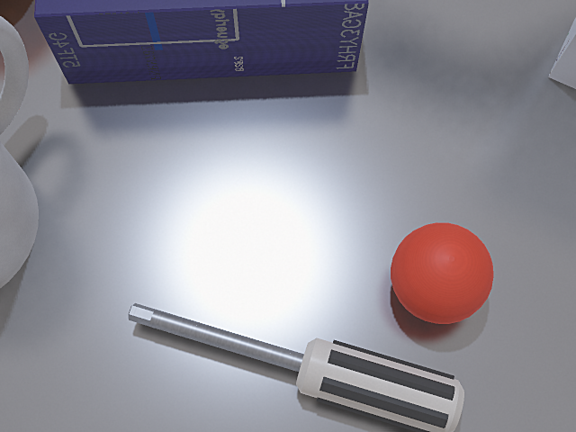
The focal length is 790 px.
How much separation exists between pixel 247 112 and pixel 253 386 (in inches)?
5.16

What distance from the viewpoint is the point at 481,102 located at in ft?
1.265

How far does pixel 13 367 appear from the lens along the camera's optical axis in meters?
0.341

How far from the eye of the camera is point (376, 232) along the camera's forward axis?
1.190 feet

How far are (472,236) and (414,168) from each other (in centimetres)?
6.0

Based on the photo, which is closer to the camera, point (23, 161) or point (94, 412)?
point (94, 412)

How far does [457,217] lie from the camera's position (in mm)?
366

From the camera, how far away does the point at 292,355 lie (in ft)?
1.074

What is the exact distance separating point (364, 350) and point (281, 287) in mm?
49

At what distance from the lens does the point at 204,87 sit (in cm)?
38.7

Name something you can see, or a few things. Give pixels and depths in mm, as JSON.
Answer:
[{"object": "screwdriver", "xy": [340, 374], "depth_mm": 317}]

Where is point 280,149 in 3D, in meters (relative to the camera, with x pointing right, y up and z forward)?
(-0.004, 0.031, 0.376)

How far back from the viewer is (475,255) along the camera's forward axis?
0.318 m

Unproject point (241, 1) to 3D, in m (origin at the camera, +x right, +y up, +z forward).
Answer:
(-0.020, 0.091, 0.334)

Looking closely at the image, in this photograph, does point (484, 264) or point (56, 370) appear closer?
point (484, 264)

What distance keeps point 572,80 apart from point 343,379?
18.7cm

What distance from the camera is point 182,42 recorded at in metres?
0.356
